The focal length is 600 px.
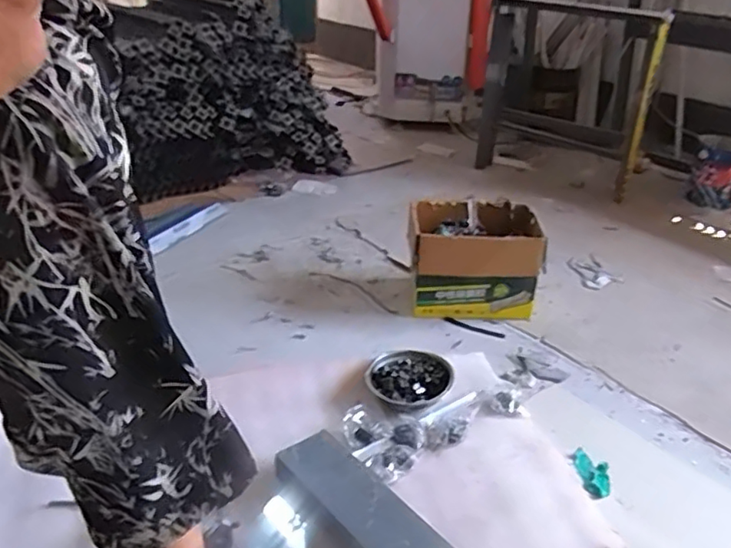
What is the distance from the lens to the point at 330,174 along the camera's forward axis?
247.2 cm

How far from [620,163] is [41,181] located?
241.5 cm

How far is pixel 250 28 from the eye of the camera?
6.580ft

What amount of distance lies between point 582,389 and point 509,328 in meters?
0.269

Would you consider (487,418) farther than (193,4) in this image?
No

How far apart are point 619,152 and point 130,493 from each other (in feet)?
7.814

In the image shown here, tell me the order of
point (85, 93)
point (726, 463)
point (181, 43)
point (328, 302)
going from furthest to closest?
point (181, 43), point (328, 302), point (726, 463), point (85, 93)

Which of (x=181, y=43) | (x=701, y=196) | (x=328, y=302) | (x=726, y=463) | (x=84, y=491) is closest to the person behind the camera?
(x=84, y=491)

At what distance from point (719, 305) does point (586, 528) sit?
3.440ft

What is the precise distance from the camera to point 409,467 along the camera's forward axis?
1067 mm

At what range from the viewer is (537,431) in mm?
1143

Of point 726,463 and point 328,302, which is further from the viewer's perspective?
point 328,302

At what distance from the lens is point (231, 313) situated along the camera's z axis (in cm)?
157.0

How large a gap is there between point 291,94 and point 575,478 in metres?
1.759

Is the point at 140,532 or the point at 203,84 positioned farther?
the point at 203,84

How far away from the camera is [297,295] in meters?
1.648

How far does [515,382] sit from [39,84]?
1.093 m

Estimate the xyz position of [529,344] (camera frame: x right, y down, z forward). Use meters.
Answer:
(0.411, 0.175, 1.440)

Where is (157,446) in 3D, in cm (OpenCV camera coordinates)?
(-18.7, 15.9, 57.7)

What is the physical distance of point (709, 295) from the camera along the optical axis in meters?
1.698

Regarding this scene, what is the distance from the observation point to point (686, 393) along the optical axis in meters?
1.261

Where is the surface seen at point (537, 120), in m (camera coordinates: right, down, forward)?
(0.795, -0.707, 2.699)

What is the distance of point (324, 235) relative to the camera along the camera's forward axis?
6.545 ft
